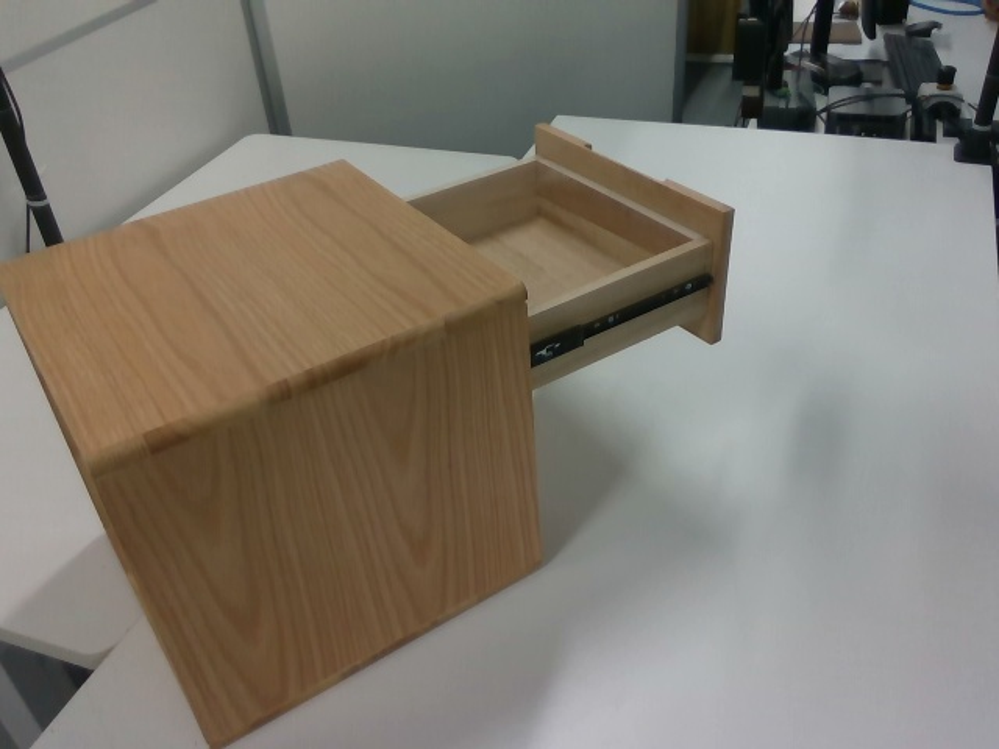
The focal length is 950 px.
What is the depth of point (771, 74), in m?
1.05
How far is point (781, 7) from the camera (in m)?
0.98
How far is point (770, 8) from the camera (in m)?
0.94
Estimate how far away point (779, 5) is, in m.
0.97
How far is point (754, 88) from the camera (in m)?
0.96
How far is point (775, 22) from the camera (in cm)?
95.7
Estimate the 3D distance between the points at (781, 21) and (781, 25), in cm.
0.4
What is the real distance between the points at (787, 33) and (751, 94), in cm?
9.1
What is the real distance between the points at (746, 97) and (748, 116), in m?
0.02
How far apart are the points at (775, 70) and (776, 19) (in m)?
0.09
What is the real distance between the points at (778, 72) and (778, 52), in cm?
2.2
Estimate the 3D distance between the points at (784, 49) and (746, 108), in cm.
10.4
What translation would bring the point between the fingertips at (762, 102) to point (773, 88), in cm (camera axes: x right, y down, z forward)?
2.0, -2.4, 3.0
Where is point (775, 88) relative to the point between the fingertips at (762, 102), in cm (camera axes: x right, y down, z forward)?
2.2, -2.4, 2.9
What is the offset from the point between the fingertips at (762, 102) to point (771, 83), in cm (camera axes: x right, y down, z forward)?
1.8, -2.9, 2.8
